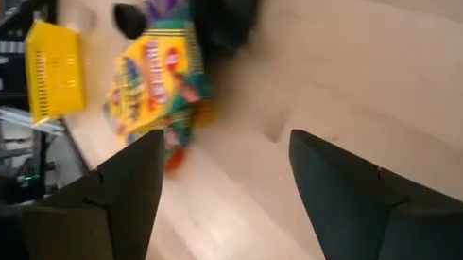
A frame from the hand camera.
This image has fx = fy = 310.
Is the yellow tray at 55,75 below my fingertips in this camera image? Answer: No.
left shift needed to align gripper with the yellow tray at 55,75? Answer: Yes.
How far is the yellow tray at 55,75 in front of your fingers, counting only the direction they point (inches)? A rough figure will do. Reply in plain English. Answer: The approach depth from the fingertips to the yellow tray at 55,75 is about 13 inches.
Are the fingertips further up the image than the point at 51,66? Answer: No.
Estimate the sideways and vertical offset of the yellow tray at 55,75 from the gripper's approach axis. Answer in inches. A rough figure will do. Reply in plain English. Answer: To line the gripper up with the yellow tray at 55,75 in its own frame, it should move 9 inches left and 3 inches down.
